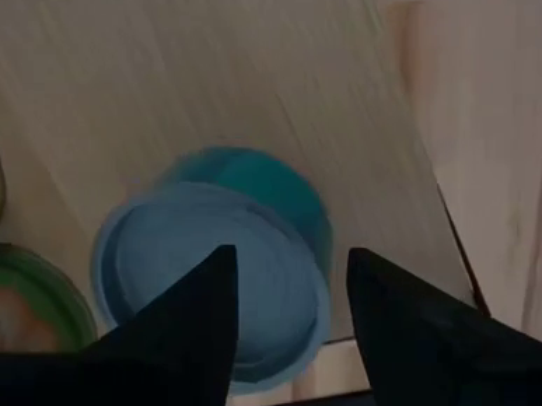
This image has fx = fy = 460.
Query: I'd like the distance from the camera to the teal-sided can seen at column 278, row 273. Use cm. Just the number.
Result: 12.4
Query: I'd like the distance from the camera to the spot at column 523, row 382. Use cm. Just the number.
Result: 4.9
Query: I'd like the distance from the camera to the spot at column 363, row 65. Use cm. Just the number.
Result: 12.1
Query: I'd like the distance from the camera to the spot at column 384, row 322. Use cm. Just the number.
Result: 8.4
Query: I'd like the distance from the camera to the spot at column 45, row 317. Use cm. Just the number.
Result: 15.5
